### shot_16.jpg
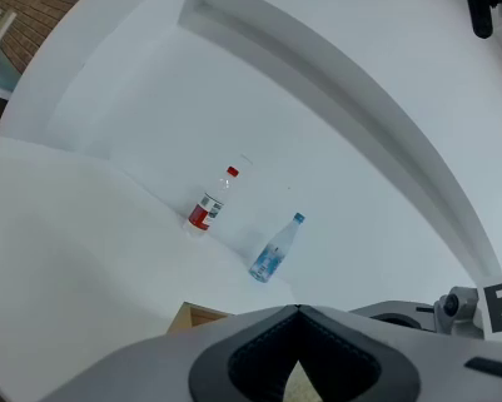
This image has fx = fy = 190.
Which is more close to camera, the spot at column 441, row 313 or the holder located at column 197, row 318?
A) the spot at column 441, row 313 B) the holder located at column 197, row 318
A
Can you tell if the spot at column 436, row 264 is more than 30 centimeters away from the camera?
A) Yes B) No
A
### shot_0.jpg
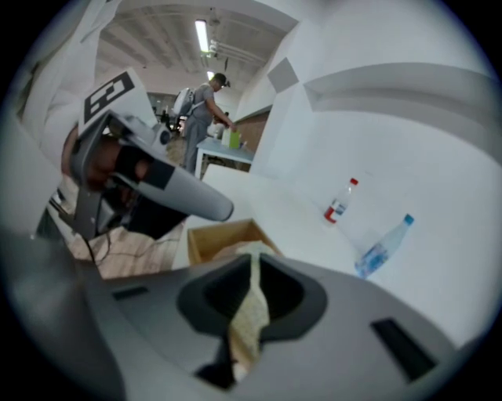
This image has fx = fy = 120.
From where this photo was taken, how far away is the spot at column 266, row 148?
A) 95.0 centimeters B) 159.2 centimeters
A
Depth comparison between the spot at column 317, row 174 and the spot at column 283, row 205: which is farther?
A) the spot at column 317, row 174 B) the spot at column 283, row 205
A
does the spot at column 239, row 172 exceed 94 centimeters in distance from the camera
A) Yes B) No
B
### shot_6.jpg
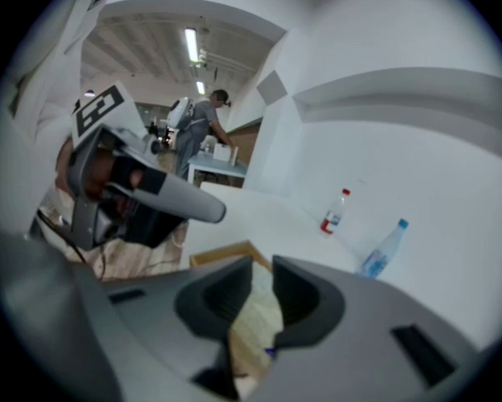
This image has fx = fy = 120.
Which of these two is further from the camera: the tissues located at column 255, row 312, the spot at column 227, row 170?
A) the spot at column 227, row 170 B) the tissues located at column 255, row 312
A
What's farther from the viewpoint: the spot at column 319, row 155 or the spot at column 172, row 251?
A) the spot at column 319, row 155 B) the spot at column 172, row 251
B
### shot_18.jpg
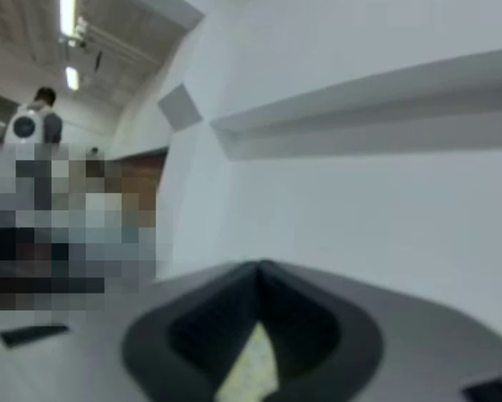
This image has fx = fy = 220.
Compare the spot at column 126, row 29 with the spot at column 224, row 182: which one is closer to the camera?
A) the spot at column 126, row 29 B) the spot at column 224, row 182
B
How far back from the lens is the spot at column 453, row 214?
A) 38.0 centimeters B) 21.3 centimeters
A
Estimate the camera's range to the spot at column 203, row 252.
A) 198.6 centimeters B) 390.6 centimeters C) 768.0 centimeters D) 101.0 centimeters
D
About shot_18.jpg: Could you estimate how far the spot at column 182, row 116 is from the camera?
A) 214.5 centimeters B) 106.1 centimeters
B
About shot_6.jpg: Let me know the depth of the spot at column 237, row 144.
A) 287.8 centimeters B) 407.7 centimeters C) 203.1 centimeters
A
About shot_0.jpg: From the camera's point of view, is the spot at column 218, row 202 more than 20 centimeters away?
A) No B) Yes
A
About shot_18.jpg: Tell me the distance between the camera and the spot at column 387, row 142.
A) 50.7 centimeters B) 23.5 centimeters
A
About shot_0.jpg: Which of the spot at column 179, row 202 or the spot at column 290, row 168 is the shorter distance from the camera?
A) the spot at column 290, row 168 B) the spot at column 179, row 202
B
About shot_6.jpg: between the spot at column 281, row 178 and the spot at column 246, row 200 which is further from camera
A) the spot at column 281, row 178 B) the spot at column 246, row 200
A
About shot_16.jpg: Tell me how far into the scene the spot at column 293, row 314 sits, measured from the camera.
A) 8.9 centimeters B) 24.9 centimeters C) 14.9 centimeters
A
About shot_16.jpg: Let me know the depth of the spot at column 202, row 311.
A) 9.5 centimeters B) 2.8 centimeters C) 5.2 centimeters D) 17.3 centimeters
D
